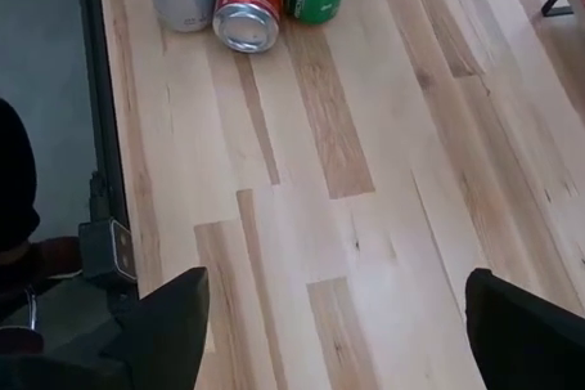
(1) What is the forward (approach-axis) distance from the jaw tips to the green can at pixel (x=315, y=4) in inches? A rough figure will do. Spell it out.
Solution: fifteen inches
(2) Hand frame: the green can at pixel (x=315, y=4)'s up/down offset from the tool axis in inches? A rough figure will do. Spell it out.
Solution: up by four inches
